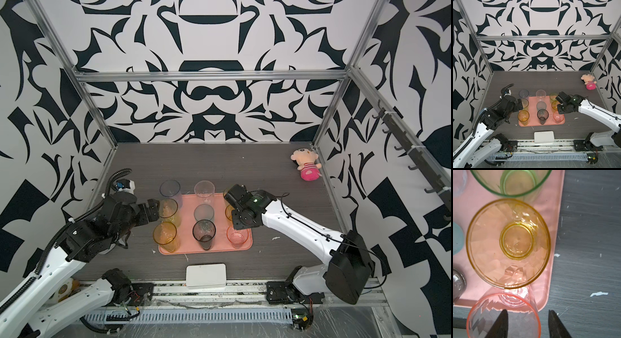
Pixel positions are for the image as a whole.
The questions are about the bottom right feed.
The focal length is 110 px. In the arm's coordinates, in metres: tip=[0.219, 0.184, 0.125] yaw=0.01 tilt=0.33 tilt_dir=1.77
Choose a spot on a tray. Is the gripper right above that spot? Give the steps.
Tray: pixel (555, 205)
Spot straight below the gripper: (532, 272)
Error right in the image ≈ 0.040 m
Error up in the image ≈ 0.113 m
Image right, in the arm's axes = (cos(yaw), sin(yaw)) = (cos(0.01), sin(0.01)) = (1.000, 0.010)
Image up, in the arm's axes = (-sin(yaw), cos(yaw)) = (-0.010, 1.000)
Move = error right × image right + error up × image up = 0.040 × (1.000, 0.010) + 0.113 × (-0.010, 1.000) = (0.039, 0.113) m
Goal = tip + move = (0.219, 0.184) + (0.039, 0.113) = (0.258, 0.297) m
Length of the move = √(0.039² + 0.113²) = 0.120 m
Lined up (within 0.02 m)? 0.120 ≥ 0.02, so no
